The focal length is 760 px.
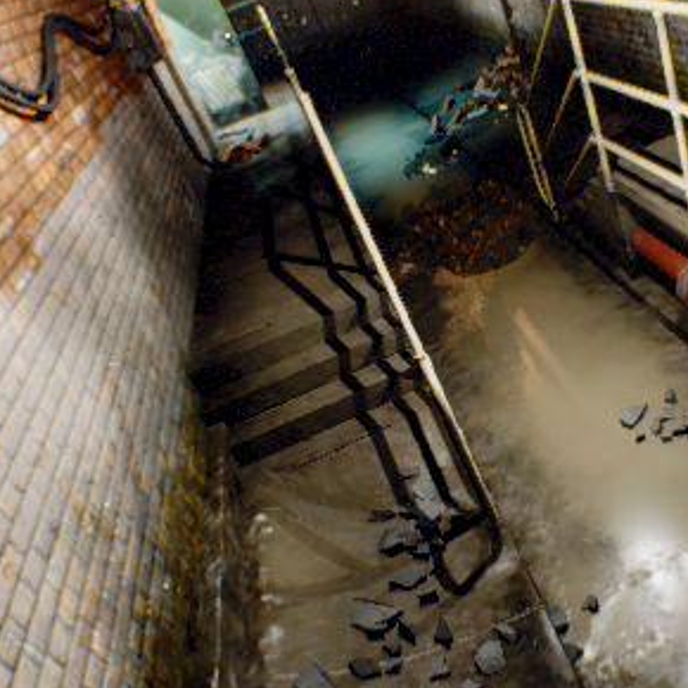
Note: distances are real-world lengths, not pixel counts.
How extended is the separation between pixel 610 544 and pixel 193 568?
6.89 feet

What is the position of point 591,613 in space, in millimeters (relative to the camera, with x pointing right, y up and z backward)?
(1203, -1316, -3466)

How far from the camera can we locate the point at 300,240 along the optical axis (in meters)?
6.68

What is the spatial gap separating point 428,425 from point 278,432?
0.95 metres

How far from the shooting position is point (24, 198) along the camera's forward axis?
4.03 metres

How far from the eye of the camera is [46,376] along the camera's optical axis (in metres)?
3.39

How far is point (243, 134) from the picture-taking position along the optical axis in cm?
1165

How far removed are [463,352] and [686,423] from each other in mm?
2166

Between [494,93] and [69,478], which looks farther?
[494,93]

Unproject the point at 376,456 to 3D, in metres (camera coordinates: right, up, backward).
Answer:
(0.22, -0.69, -4.65)

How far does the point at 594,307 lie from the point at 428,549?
270 cm

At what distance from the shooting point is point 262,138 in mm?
10411

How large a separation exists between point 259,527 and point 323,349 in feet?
4.23

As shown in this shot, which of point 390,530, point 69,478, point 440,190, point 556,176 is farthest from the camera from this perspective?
point 440,190

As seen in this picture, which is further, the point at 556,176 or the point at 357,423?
the point at 556,176

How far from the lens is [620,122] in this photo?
25.2 feet

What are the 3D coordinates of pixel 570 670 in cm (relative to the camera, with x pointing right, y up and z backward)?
(99, -144, -314)

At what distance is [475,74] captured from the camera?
12470 millimetres

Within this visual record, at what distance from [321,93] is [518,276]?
12.1 m

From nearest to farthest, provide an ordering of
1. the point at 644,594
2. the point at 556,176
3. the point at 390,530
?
1. the point at 644,594
2. the point at 390,530
3. the point at 556,176

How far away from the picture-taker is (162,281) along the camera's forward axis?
18.8 ft

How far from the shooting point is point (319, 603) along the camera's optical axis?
3893 mm

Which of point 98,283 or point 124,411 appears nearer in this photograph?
point 124,411
